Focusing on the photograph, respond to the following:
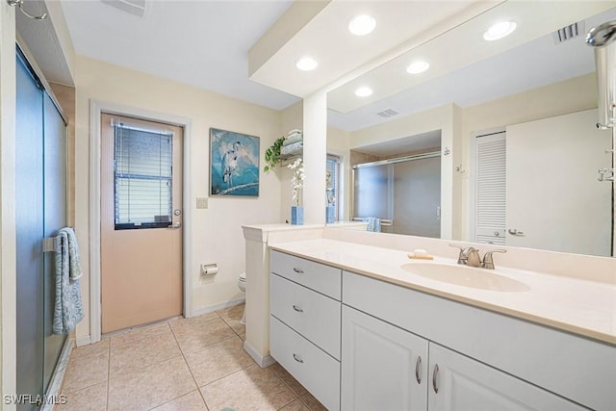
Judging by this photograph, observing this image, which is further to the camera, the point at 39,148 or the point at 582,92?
the point at 39,148

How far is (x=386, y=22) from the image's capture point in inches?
52.8

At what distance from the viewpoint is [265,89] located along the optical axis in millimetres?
2514

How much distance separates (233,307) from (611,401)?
8.88ft

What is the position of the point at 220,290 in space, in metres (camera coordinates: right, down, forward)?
(-0.94, 0.91, 2.61)

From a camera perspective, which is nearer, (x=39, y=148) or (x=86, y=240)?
(x=39, y=148)

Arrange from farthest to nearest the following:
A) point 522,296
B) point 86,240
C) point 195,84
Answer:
point 195,84
point 86,240
point 522,296

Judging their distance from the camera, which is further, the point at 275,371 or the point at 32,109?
the point at 275,371

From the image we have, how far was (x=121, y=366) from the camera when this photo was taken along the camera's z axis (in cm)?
168

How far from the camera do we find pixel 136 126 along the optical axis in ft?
7.24

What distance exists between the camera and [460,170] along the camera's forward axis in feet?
4.31

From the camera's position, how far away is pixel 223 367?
1.67 meters

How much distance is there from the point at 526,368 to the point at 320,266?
0.80 metres

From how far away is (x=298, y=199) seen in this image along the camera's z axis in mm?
2666

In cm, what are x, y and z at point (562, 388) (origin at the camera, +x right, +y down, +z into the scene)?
(61, 44, 58)

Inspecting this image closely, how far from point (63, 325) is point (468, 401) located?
2043 millimetres

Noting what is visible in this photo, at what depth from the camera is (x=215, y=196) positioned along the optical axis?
257 cm

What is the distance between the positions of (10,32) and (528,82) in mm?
1999

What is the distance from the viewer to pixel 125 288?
2162 mm

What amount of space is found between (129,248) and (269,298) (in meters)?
1.45

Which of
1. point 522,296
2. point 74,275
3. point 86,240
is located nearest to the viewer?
point 522,296

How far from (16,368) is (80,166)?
59.9 inches

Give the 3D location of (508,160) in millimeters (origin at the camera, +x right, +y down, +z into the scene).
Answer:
(952, -215, 1147)
